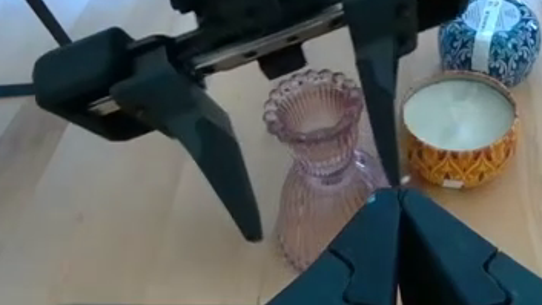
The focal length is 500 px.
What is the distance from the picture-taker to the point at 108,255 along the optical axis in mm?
282

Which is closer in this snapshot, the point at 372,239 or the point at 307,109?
the point at 372,239

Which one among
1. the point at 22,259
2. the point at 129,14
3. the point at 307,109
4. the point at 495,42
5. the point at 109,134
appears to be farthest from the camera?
the point at 129,14

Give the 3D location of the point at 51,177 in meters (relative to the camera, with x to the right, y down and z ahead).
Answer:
(-0.133, 0.014, 0.331)

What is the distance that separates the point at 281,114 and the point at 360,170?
0.046 meters

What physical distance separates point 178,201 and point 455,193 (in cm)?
15.3

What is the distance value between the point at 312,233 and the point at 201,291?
2.50 inches

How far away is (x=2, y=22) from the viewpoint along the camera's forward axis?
475 millimetres

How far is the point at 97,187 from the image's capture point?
1.036 feet

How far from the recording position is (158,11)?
0.432m

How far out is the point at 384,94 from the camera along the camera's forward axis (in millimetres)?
190

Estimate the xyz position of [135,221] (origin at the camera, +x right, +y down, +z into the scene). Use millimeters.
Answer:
(-73, 38, 292)

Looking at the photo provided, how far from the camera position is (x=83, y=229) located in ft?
0.978

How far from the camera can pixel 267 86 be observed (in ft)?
1.110

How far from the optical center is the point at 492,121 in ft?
0.777

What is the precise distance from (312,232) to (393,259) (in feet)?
0.539

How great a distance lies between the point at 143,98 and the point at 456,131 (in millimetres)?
146

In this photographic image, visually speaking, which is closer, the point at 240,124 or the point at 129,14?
the point at 240,124

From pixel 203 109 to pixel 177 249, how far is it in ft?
0.324

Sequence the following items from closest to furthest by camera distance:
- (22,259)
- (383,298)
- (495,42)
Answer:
(383,298) < (495,42) < (22,259)

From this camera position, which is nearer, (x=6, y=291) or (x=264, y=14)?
(x=264, y=14)

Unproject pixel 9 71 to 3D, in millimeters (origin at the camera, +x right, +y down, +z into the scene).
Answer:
(-202, -65, 420)

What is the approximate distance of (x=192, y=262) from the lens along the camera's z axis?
0.266 meters
